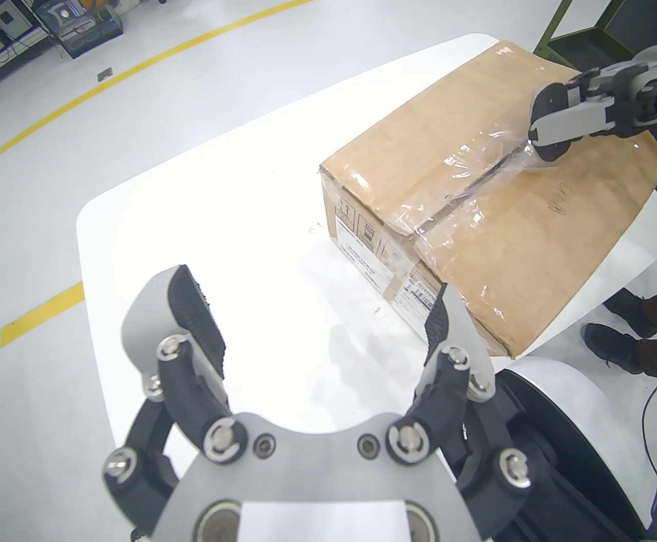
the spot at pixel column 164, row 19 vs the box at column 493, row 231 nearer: box at column 493, row 231
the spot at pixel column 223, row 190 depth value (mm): 451
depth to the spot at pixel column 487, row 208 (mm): 213
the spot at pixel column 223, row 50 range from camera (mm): 1531
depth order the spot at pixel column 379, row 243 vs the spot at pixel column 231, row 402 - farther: spot at pixel column 231, row 402
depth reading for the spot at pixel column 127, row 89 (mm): 1513
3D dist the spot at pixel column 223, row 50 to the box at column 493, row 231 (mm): 2106
